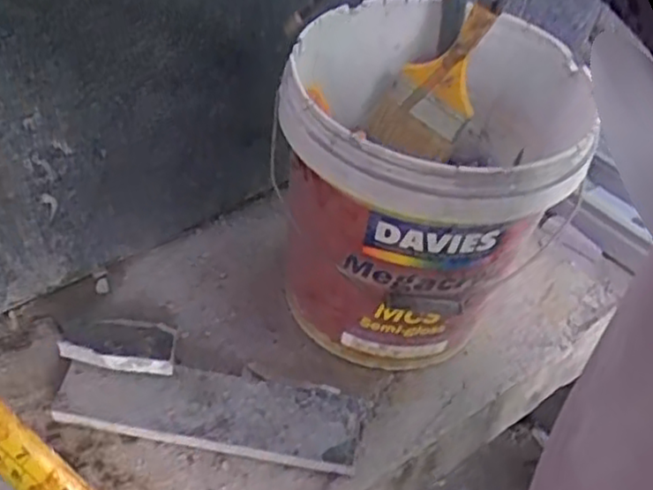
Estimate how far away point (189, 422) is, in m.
0.743
